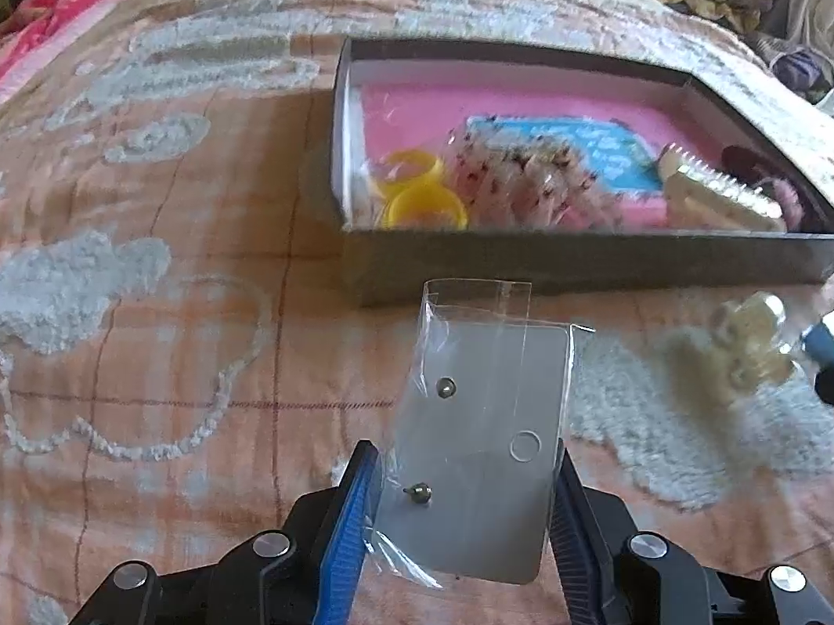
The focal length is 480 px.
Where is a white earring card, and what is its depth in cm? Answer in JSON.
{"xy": [485, 451], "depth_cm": 11.1}
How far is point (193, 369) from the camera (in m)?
0.16
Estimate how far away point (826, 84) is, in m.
1.08
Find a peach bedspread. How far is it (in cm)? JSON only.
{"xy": [145, 326], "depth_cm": 17.2}
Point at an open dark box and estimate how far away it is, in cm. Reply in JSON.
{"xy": [583, 267], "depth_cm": 19.6}
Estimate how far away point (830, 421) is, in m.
0.19
